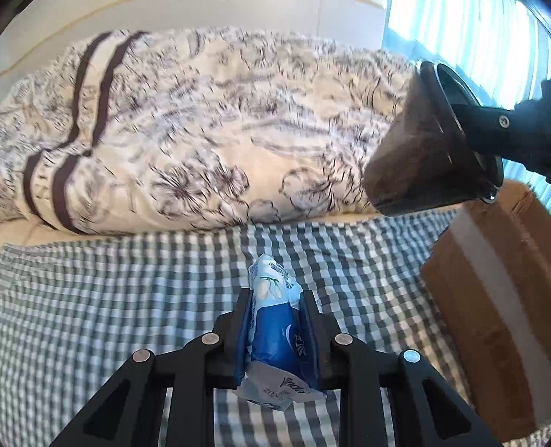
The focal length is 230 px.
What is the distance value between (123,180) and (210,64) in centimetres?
36.4

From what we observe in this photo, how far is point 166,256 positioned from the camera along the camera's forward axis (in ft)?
0.825

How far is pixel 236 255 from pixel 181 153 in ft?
0.519

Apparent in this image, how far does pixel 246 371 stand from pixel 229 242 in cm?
20.0

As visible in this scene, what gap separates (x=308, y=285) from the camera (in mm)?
239

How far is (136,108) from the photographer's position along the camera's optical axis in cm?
37.4

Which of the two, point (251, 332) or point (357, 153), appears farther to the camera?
point (357, 153)

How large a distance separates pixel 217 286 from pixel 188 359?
17.6 centimetres

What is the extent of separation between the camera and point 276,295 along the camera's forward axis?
0.331ft

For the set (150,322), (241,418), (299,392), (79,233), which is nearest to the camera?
(299,392)

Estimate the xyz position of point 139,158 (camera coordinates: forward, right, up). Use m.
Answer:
(0.272, -0.189, 0.094)

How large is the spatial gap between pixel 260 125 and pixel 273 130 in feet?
0.085

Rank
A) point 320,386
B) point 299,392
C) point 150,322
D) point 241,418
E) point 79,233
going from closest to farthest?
point 320,386 < point 299,392 < point 241,418 < point 150,322 < point 79,233

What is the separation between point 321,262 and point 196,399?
0.226m

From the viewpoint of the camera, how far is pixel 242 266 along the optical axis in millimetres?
250

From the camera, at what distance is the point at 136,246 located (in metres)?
0.247

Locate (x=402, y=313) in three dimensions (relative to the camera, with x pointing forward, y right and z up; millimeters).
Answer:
(213, 142, -98)

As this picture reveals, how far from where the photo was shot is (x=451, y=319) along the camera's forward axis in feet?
0.605

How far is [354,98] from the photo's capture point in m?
0.405

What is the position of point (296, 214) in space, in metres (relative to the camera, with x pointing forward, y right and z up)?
(0.292, 0.027, 0.012)

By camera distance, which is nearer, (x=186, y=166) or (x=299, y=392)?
(x=299, y=392)

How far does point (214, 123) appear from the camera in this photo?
0.330 meters
